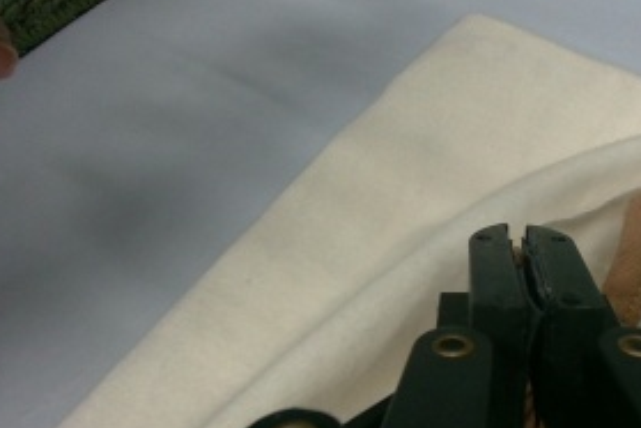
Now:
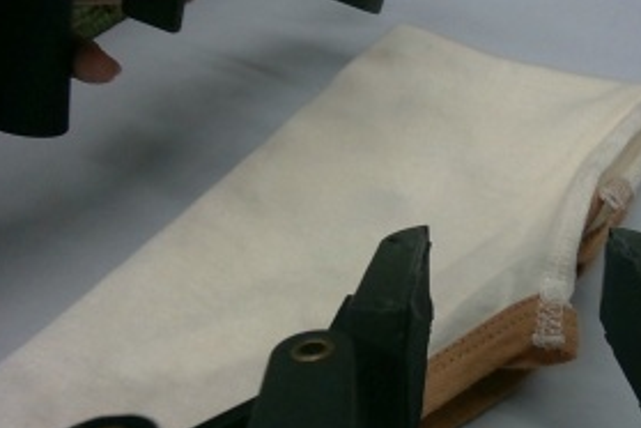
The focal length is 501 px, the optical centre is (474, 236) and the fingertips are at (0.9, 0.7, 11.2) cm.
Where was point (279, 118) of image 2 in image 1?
[310, 150]
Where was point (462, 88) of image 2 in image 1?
[561, 107]
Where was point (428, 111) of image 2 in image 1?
[516, 138]
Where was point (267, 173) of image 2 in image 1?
[307, 219]
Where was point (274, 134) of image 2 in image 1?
[310, 166]
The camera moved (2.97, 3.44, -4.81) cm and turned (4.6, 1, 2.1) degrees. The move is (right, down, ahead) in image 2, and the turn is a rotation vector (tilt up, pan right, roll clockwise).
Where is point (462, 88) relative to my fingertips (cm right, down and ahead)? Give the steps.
In image 1: (561, 107)
Lens distortion: small
Without the rotation = (561, 107) rotated by (-4.6, -1, -2.1) degrees = (547, 147)
Shift in x = 547 - 462 = 85 px
Pixels from centre = 547 - 474 = 73 px
Depth = (focal length * move right - pixels from centre * move ahead) / shift = (501 * 2.97 - 73 * (-4.81)) / 85 = (1487.97 - (-351.13)) / 85 = 1839.1 / 85 = 21.6 cm
Right of the camera = (x - centre x) * depth / focal length = (462 - 474) * 21.6 / 501 = -0.5 cm
Down from the camera = (y - centre y) * depth / focal length = (88 - 236) * 21.6 / 501 = -6.4 cm
From the fingertips = (right, down, depth) - fingertips = (-0.5, -6.4, 21.6) - (0.9, 0.7, 11.2) = (-1.4, -7.1, 10.4) cm
If I closed now, would that point be between the fingertips? no
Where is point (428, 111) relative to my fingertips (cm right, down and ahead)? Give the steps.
In image 1: (516, 138)
Lens distortion: small
Without the rotation = (516, 138) rotated by (-4.6, -1, -2.1) degrees = (504, 178)
Shift in x = 504 - 428 = 76 px
Pixels from centre = 504 - 474 = 30 px
Depth = (focal length * move right - pixels from centre * move ahead) / shift = (501 * 2.97 - 30 * (-4.81)) / 76 = (1487.97 - (-144.3)) / 76 = 1632.27 / 76 = 21.5 cm
Right of the camera = (x - centre x) * depth / focal length = (428 - 474) * 21.5 / 501 = -2.0 cm
Down from the camera = (y - centre y) * depth / focal length = (111 - 236) * 21.5 / 501 = -5.4 cm
From the fingertips = (right, down, depth) - fingertips = (-2.0, -5.4, 21.5) - (0.9, 0.7, 11.2) = (-2.9, -6.1, 10.3) cm
If I closed now, would that point be between the fingertips? no
